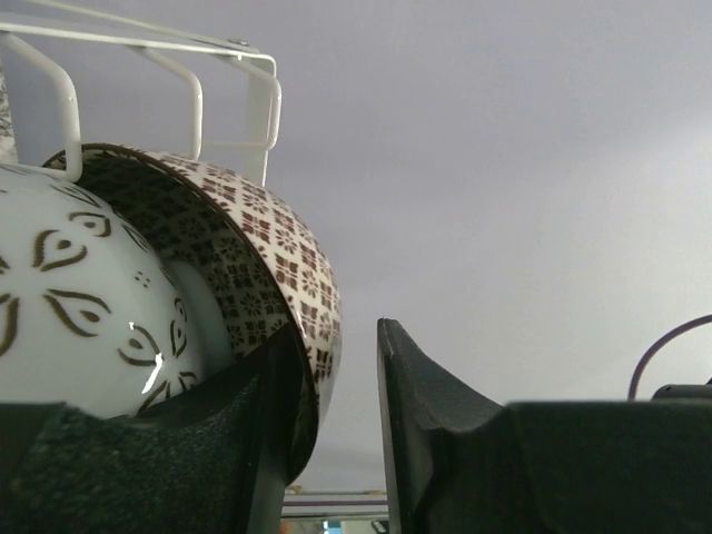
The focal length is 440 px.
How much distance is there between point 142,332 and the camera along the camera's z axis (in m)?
0.082

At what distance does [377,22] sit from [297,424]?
391 millimetres

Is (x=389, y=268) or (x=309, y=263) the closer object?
(x=309, y=263)

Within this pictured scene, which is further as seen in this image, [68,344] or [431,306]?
[431,306]

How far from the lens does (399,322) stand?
1.868ft

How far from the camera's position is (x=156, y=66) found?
1.291 feet

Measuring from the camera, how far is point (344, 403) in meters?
0.638

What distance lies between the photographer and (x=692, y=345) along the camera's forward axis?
2.084ft

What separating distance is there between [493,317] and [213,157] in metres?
0.396

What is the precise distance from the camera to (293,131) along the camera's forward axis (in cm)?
44.0

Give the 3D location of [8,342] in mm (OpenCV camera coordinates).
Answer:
(-53, 10, 65)

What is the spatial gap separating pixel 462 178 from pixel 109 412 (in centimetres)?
45.4

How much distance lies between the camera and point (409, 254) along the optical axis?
1.713 feet

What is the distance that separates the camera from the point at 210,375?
100 millimetres

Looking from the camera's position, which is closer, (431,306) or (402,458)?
(402,458)

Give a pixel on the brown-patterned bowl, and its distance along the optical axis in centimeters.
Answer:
(261, 238), 10.8 centimeters

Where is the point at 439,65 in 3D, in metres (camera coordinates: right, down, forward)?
(0.078, -0.202, 0.421)

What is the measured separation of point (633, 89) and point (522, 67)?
0.123 meters
